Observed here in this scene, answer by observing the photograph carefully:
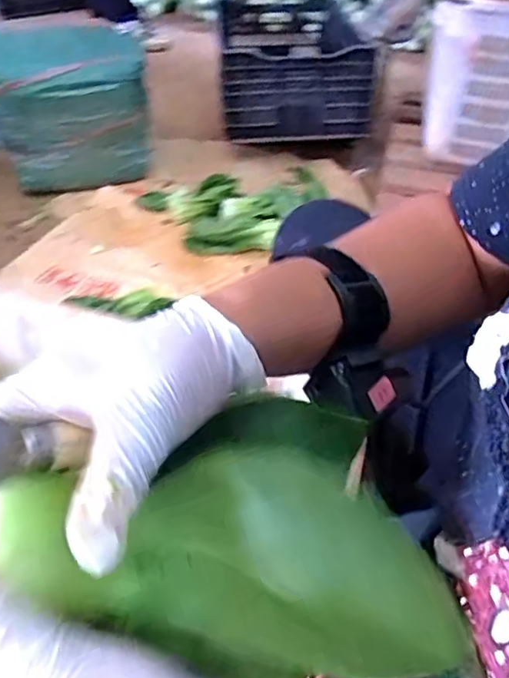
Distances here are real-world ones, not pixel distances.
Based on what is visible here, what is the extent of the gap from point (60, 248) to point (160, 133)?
0.646 metres

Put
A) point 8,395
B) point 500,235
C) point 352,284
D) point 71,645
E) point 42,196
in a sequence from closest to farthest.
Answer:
point 71,645
point 8,395
point 352,284
point 500,235
point 42,196

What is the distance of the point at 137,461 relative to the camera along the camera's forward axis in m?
0.208

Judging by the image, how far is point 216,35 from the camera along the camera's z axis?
2.303 metres

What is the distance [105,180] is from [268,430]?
129.9cm

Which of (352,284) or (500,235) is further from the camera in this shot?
(500,235)

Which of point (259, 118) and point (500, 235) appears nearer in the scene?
point (500, 235)

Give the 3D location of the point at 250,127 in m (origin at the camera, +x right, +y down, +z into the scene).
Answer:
(-0.012, -0.537, 1.432)

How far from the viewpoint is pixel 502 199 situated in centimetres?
32.0

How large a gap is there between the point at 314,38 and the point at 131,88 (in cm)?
72.8

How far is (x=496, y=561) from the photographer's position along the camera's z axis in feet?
0.660

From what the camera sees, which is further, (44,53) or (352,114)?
(352,114)

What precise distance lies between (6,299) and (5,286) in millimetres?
596

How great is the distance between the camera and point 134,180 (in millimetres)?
1439

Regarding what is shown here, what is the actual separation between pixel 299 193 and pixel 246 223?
129mm

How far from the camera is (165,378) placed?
0.227 meters

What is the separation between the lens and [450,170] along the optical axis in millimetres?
1280

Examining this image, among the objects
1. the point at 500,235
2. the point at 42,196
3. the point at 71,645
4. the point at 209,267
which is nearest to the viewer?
the point at 71,645

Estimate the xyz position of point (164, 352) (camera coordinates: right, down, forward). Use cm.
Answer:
(-3.6, 0.5, 23.2)

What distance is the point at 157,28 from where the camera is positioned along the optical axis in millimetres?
2323

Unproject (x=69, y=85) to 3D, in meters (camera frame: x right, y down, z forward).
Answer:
(-0.407, -0.558, 1.239)

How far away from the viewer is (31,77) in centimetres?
123.8
